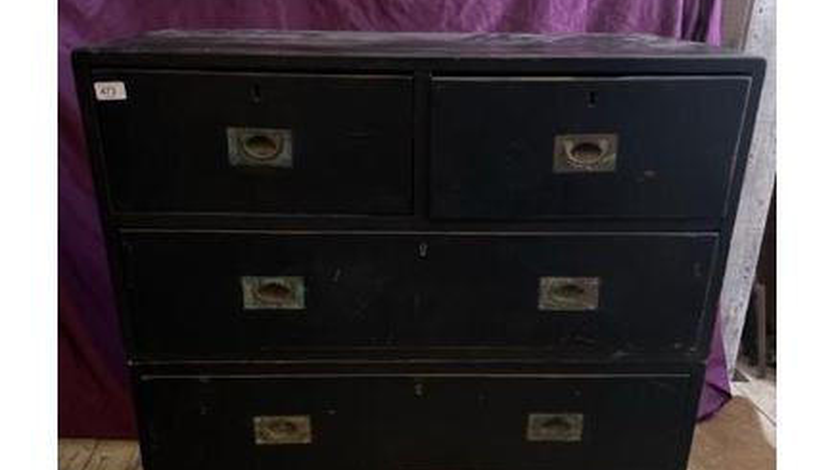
A ruler laid along the drawer front at column 417, row 290 would read about 0.83 m.
Based on the photo, the length of the brass recessed drawer handle at column 259, row 146 is estimated at 0.08 m.
